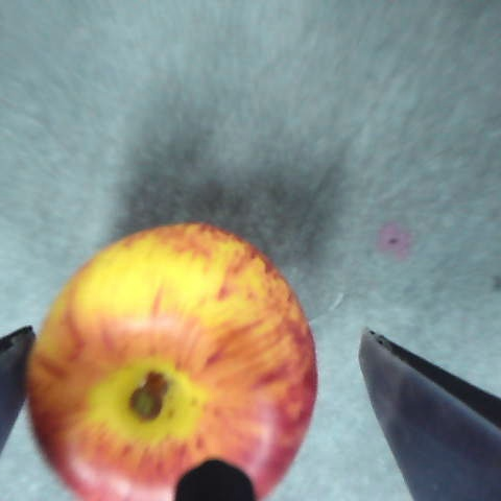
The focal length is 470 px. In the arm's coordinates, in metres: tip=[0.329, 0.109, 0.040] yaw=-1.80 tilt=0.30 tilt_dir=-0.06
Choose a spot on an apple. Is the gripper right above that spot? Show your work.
Apple: pixel (173, 355)
Going straight down, the gripper lands at: (208, 339)
Gap right in the image ≈ -0.006 m
Gap up in the image ≈ 0.006 m (measured parallel to the ground, though from here the point appears below the landing spot)
Image right, in the arm's axes = (cos(yaw), sin(yaw)) = (cos(-1.80), sin(-1.80)) = (-0.227, -0.974)
Image up, in the arm's axes = (-sin(yaw), cos(yaw)) = (0.974, -0.227)
Move = gap right × image right + gap up × image up = -0.006 × (-0.227, -0.974) + 0.006 × (0.974, -0.227) = (0.007, 0.004) m
Target = tip + move = (0.329, 0.109) + (0.007, 0.004) = (0.336, 0.113) m
Distance to move = √(0.007² + 0.004²) = 0.008 m
Lined up (within 0.02 m)? 0.008 < 0.02, so yes
